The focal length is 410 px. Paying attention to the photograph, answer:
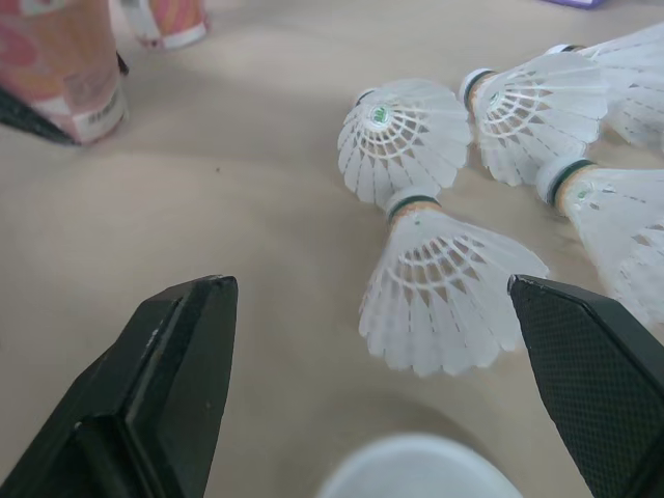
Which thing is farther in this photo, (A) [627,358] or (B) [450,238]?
(B) [450,238]

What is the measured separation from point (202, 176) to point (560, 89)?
18.8cm

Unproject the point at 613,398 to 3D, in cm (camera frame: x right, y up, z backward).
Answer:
(4.5, -2.4, -6.5)

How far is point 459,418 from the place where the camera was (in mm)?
131

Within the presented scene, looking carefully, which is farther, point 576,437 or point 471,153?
point 471,153

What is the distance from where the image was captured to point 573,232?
0.175 meters

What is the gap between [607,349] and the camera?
0.217ft

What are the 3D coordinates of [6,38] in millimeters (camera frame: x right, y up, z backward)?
(-152, 97, -186)

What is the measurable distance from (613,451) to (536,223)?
13.3 centimetres

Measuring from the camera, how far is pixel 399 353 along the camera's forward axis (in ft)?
0.478

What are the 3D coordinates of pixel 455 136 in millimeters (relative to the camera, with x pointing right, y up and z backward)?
(58, 55, -197)

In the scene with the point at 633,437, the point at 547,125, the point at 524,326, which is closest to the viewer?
the point at 633,437

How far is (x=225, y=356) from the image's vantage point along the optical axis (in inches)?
3.43

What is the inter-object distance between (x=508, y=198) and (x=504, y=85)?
0.195 ft

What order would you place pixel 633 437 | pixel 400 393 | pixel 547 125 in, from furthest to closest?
1. pixel 547 125
2. pixel 400 393
3. pixel 633 437

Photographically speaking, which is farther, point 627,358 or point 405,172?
point 405,172

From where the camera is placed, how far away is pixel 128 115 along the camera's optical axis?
0.910 ft

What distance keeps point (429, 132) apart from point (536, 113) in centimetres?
4.9

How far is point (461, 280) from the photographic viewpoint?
151mm

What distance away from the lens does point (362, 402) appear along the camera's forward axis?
0.138 meters

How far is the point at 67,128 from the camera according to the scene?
0.794 feet

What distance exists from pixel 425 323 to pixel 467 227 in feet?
0.130
